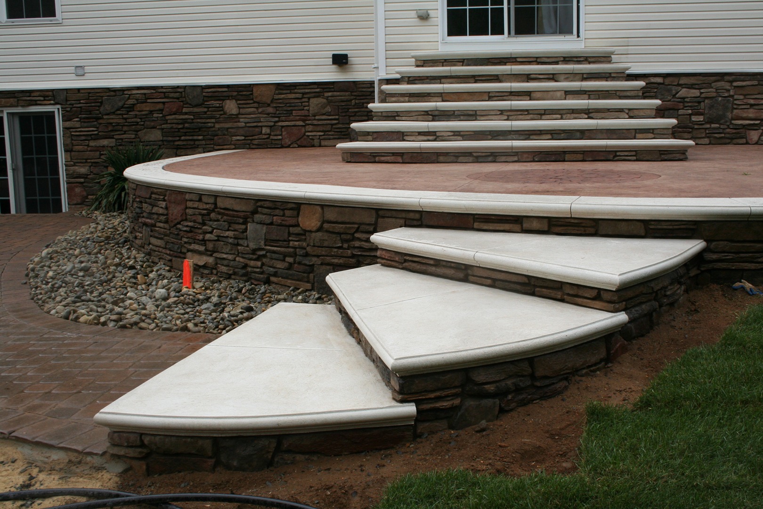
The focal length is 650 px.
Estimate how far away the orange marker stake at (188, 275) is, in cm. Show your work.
Endpoints: (187, 259), (187, 288)
Physical span ≈ 24.1 cm
Apparent span = 288 − 259 = 29 px
Depth = focal length × physical span ÷ apparent span = 650 × 24.1 ÷ 29 = 540.2 cm
